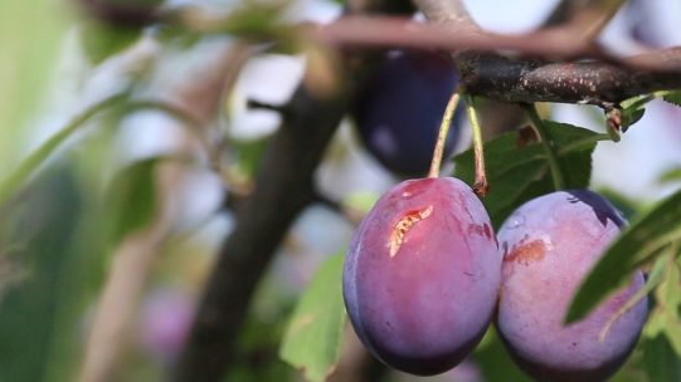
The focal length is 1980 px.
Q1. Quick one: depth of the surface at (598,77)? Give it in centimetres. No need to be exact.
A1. Measured from the camera, the surface at (598,77) is 39 centimetres away.

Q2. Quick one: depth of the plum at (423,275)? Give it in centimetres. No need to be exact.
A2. Measured from the camera, the plum at (423,275) is 42 centimetres away.

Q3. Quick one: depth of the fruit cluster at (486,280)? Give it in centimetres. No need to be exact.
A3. Measured from the camera, the fruit cluster at (486,280) is 42 centimetres away.

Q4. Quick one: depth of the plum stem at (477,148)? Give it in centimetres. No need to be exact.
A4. Measured from the camera, the plum stem at (477,148) is 43 centimetres away.

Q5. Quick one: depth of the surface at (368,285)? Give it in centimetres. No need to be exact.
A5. Measured from the camera, the surface at (368,285) is 42 centimetres away.

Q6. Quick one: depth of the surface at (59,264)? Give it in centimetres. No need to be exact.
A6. Measured from the camera, the surface at (59,264) is 37 centimetres away.

